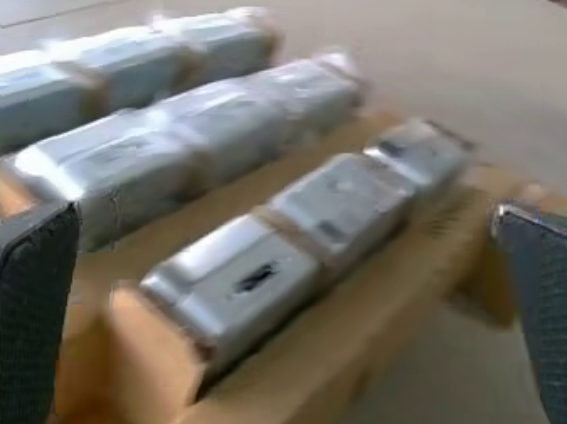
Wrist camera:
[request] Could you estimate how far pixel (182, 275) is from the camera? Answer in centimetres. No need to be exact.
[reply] Around 14 centimetres.
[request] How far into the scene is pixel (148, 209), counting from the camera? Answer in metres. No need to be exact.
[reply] The camera is 0.17 metres from pixel (148, 209).
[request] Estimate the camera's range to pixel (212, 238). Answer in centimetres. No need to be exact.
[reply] It's roughly 15 centimetres from the lens.
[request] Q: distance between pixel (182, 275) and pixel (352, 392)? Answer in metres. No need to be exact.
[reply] Somewhere around 0.06 metres.
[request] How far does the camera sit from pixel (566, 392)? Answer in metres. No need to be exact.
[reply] Close to 0.09 metres.
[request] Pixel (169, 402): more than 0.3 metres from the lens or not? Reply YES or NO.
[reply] NO
